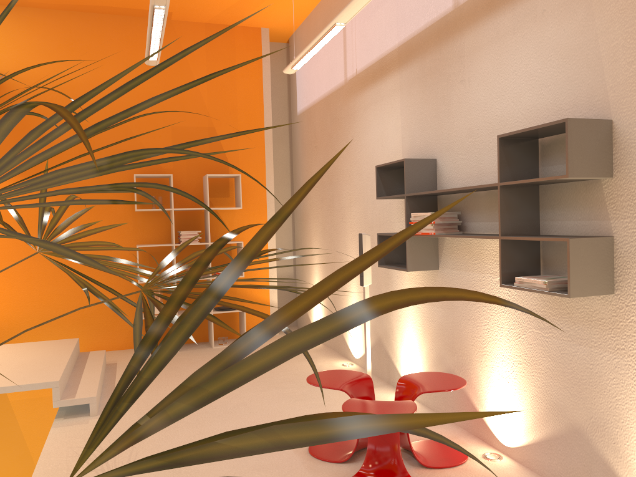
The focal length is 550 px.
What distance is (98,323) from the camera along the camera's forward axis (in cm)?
633

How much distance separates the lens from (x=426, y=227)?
3.58m

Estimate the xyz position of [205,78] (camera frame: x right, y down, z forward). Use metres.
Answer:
(-0.18, -0.25, 0.86)

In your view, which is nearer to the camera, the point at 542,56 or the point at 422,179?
the point at 542,56

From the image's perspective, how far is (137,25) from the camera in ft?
21.0

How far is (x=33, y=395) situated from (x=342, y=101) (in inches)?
183

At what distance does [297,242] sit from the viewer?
7.30 meters

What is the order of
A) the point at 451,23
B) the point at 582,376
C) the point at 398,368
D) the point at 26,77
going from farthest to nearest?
the point at 26,77
the point at 398,368
the point at 451,23
the point at 582,376

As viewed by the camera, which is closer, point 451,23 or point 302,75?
point 451,23

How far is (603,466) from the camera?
8.55 feet

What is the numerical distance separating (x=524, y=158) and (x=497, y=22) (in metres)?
0.90

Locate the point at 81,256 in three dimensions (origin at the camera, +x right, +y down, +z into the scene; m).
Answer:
(-0.54, 0.04, 1.27)

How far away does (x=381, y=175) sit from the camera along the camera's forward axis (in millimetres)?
4303

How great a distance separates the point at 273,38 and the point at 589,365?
5.95m

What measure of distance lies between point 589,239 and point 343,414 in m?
2.10

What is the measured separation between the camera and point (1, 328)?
602 centimetres

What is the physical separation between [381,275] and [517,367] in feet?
5.99

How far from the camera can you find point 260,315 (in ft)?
4.19

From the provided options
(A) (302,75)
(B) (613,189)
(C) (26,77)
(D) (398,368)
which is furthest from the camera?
(A) (302,75)

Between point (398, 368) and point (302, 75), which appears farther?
point (302, 75)

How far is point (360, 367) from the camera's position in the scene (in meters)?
5.35

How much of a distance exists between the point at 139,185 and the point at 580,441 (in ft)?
8.31

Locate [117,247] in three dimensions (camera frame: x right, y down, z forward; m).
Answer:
(-0.87, 0.04, 2.40)
